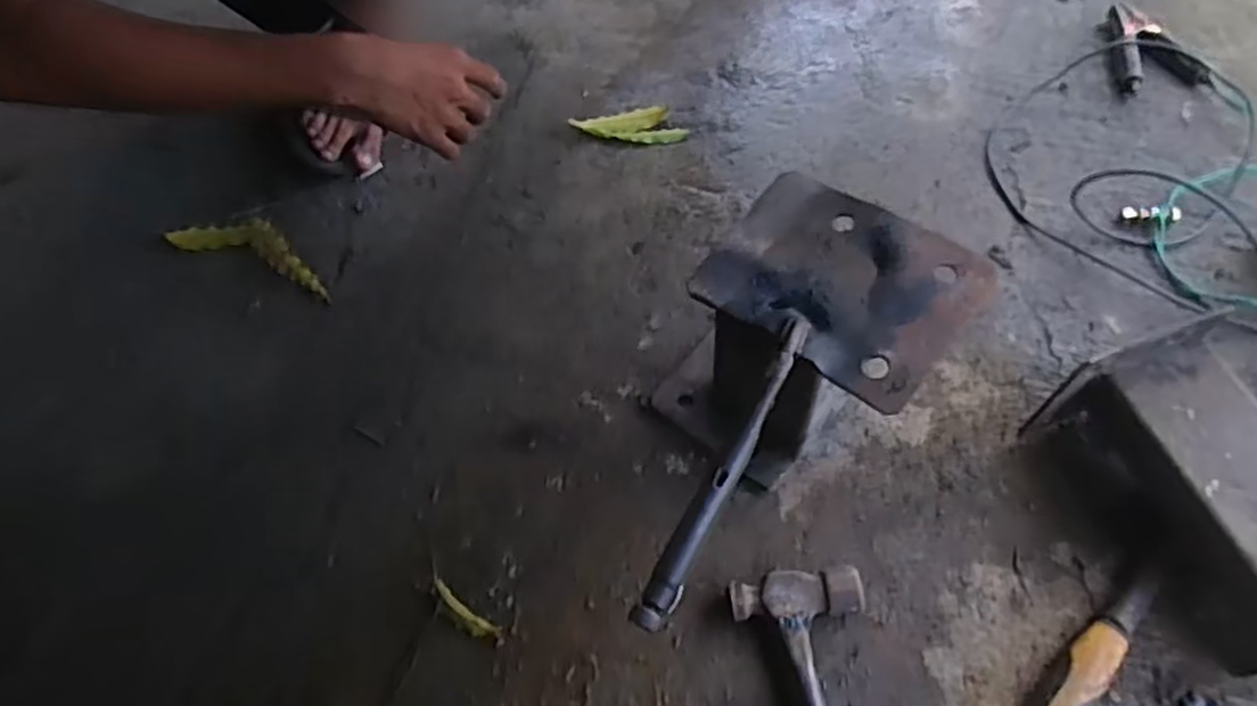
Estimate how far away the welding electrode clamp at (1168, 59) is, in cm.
93.6
